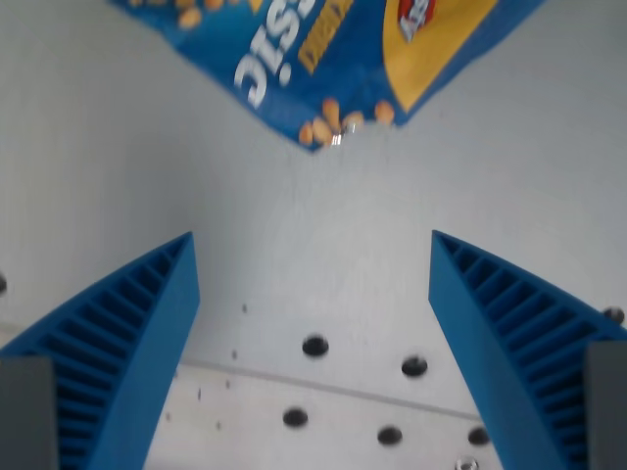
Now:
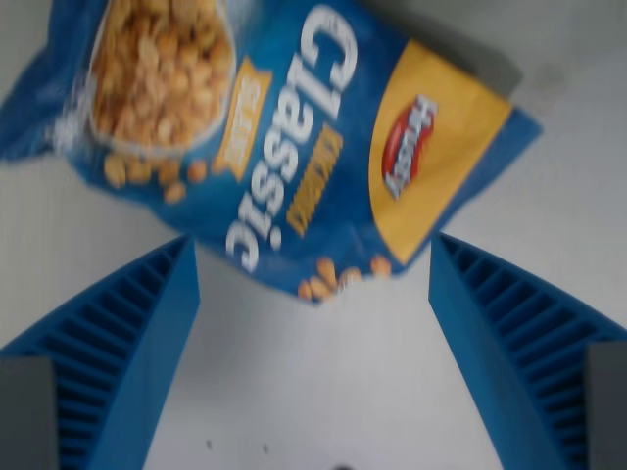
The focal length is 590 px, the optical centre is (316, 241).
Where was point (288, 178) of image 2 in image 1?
[304, 14]
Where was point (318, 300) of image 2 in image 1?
[319, 146]
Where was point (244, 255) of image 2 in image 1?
[251, 89]
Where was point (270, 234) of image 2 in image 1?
[280, 70]
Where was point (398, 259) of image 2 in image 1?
[402, 107]
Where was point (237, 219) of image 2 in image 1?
[249, 53]
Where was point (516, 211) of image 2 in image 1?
[518, 86]
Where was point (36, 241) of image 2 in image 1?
[45, 56]
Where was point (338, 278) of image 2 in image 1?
[341, 122]
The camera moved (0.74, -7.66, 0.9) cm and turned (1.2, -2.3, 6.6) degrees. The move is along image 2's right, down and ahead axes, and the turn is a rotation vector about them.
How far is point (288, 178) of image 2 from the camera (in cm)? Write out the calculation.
In image 1: (304, 14)
Lens distortion: small
Without the rotation = (304, 14) rotated by (-1.2, 2.3, -6.6) degrees = (303, 30)
Disparity in y = 30 - 178 = -148 px
Pixels from centre = 30 - 241 = -211 px
Depth = (focal length · move down - pixels from centre · move ahead) / disparity = (590 · (-7.66) - (-211) · 0.9) / (-148) = (-4519.4 - (-189.9)) / (-148) = -4329.5 / (-148) = 29.3 cm
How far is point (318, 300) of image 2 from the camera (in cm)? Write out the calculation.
In image 1: (319, 146)
Lens distortion: small
Without the rotation = (319, 146) rotated by (-1.2, 2.3, -6.6) degrees = (332, 157)
Disparity in y = 157 - 300 = -143 px
Pixels from centre = 157 - 241 = -84 px
Depth = (focal length · move down - pixels from centre · move ahead) / disparity = (590 · (-7.66) - (-84) · 0.9) / (-143) = (-4519.4 - (-75.6)) / (-143) = -4443.8 / (-143) = 31.1 cm
